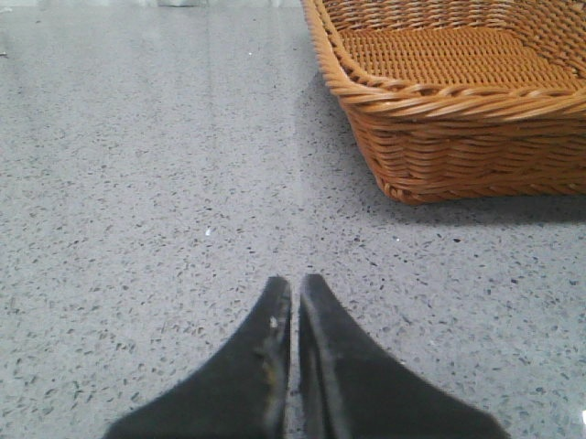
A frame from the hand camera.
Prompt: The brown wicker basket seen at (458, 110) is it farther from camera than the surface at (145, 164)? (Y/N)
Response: N

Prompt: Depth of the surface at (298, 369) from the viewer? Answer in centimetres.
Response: 10.8 cm

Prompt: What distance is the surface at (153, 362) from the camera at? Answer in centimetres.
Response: 15.3 cm

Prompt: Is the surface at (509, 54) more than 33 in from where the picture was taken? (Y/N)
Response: N

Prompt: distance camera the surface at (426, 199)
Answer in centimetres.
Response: 22.1 cm

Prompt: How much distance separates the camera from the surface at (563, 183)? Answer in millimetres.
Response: 216 mm

